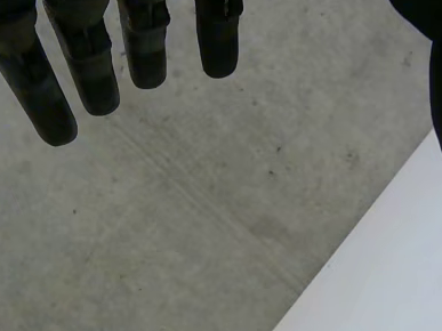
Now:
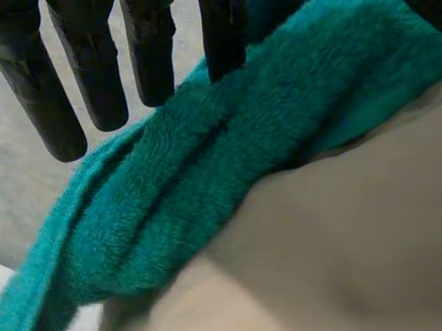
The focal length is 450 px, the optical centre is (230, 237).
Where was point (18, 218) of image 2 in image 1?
out of view
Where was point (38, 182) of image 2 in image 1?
out of view
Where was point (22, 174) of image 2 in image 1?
out of view
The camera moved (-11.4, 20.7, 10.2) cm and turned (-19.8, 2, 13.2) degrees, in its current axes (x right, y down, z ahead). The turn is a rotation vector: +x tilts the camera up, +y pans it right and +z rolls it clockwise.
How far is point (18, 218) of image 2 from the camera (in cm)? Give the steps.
In image 1: out of view, so can't triangulate
Depth ≈ 50.1 cm
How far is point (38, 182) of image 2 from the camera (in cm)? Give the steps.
In image 1: out of view, so can't triangulate
Depth ≈ 49.9 cm
